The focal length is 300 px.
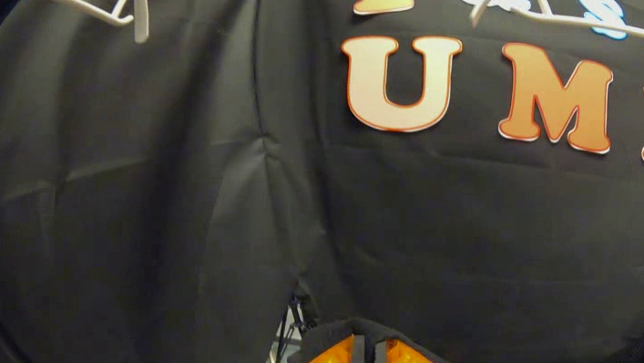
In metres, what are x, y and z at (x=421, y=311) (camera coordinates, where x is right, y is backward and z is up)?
(0.311, -0.816, -0.478)

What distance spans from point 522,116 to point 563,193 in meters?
0.27

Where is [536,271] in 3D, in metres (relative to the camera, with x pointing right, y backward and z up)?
(0.627, -0.648, -0.294)

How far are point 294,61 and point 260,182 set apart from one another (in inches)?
17.06

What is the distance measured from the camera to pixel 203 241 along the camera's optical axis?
2.234 feet

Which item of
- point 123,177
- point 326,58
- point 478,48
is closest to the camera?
point 123,177

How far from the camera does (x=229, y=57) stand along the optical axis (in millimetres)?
742

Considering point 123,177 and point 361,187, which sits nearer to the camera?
point 123,177

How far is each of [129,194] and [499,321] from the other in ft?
3.62

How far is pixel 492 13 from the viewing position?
0.55 meters

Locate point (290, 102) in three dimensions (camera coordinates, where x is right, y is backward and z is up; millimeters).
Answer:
(-101, -850, 269)

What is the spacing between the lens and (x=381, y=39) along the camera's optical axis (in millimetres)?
687

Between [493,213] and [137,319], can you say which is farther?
[493,213]

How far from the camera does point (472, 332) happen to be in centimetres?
76.9

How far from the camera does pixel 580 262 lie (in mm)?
585

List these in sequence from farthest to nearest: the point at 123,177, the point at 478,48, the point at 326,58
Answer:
the point at 326,58
the point at 478,48
the point at 123,177

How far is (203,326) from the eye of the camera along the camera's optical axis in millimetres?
648

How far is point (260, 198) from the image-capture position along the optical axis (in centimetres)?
85.2

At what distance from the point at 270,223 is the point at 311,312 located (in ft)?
1.40

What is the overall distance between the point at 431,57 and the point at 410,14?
6.78 inches

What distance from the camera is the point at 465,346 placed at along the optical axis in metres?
0.79

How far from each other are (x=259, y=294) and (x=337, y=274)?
0.29 meters
